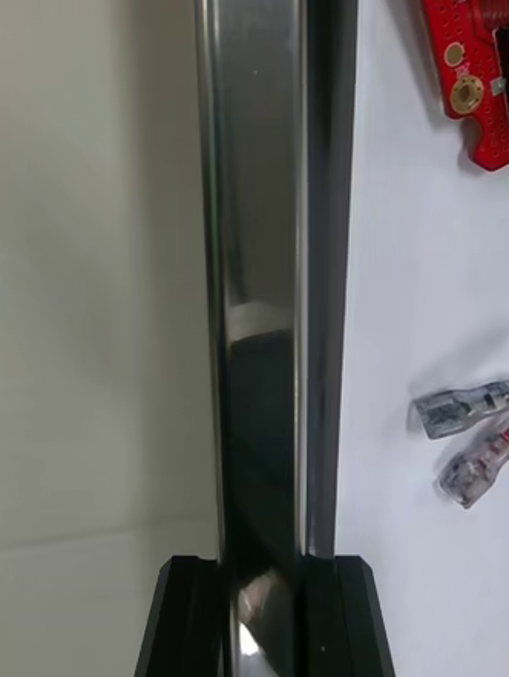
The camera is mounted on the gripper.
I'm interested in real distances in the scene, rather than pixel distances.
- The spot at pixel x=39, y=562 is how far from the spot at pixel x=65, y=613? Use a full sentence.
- The spot at pixel x=65, y=613 and the spot at pixel x=39, y=562 are 1.6cm apart.
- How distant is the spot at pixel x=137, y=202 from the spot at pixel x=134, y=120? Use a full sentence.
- The distance of the spot at pixel x=134, y=120 from the spot at pixel x=137, y=202 is about 1.5cm.
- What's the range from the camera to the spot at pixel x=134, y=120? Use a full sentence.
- From the lens, the spot at pixel x=134, y=120 is about 10.7cm away.
